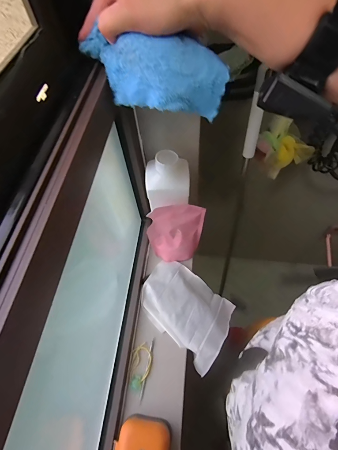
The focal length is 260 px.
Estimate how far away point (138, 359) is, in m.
0.492
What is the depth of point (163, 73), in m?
0.264
